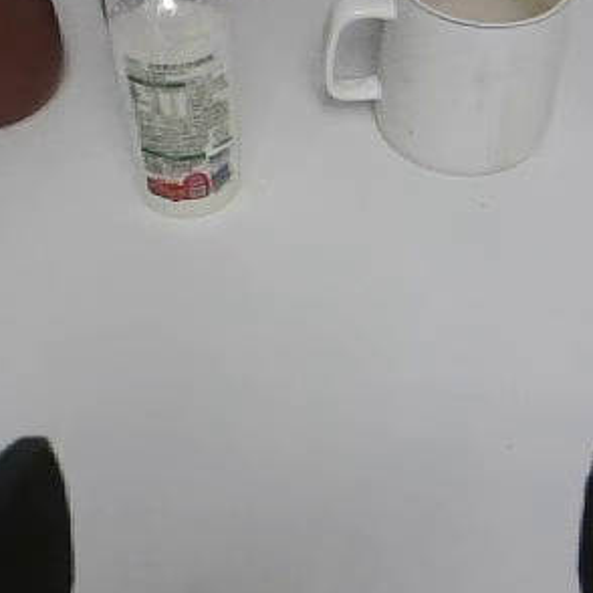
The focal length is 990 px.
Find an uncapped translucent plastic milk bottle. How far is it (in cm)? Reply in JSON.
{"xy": [172, 55], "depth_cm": 39.0}
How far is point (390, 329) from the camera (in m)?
0.425
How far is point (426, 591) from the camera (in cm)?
35.5
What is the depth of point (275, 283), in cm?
43.9
